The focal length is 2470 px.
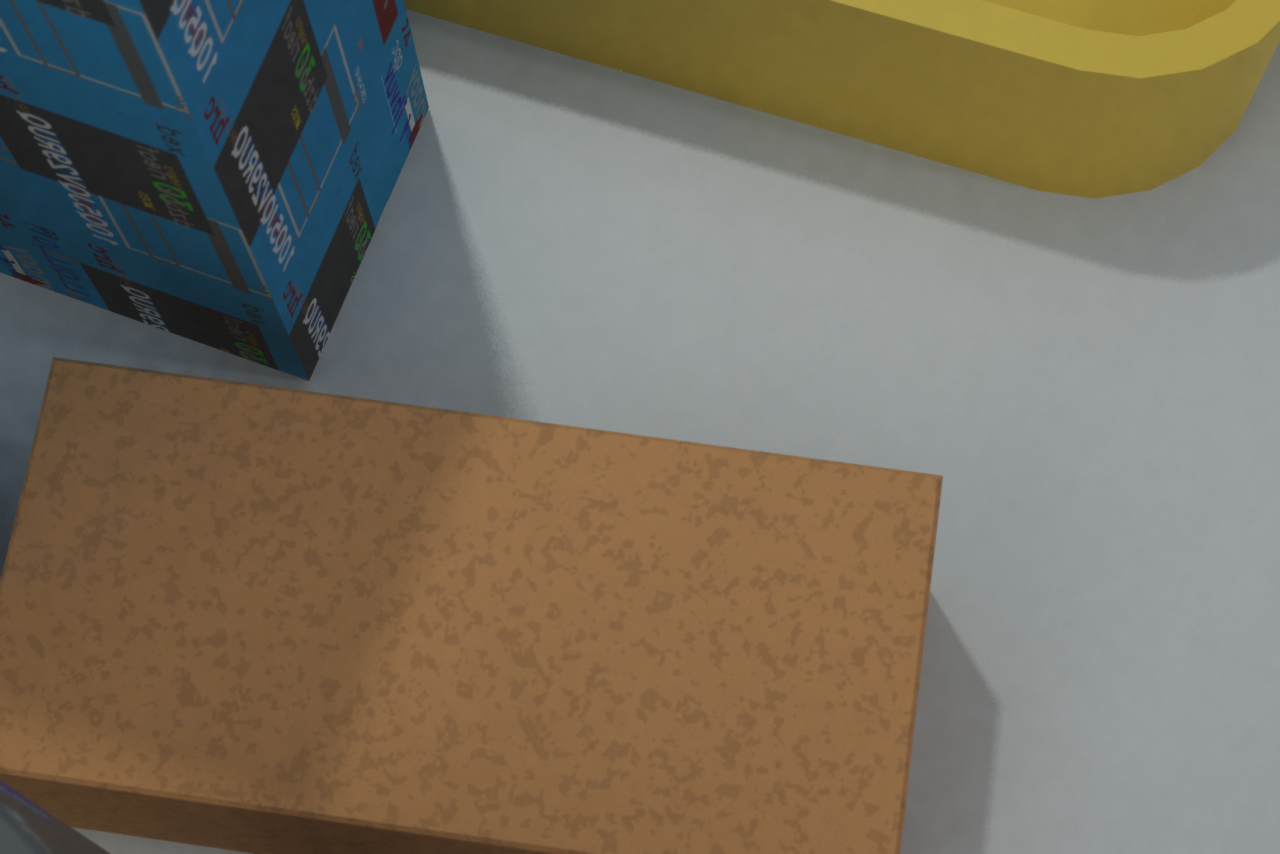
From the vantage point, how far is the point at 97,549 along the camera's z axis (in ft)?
1.283

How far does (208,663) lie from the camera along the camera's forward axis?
38.5 cm

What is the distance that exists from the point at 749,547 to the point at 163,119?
0.112 metres

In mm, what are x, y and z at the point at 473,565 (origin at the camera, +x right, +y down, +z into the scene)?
(-26, 22, 389)

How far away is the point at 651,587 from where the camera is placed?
1.270 ft

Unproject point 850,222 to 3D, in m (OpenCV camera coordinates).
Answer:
(0.040, -0.038, 0.465)

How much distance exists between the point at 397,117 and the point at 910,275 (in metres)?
0.099

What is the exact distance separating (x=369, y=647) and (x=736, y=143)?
0.137 metres

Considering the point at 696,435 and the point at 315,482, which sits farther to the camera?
the point at 696,435

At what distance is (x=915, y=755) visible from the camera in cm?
43.3

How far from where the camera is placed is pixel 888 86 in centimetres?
44.6

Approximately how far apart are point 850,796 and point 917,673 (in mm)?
22

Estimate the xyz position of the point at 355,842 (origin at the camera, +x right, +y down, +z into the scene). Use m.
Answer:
(-0.046, 0.067, 0.396)

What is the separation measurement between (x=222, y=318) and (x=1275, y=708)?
0.650 ft

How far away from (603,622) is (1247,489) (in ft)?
0.434

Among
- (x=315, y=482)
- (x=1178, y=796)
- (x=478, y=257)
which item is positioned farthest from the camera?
(x=478, y=257)

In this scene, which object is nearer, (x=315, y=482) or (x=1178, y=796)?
(x=315, y=482)

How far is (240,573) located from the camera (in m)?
0.389

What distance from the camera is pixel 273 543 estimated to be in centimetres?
39.1

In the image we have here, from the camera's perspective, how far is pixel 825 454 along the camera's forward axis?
1.480ft

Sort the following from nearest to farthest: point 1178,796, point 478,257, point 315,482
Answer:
point 315,482 < point 1178,796 < point 478,257

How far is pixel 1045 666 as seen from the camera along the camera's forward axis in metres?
0.438
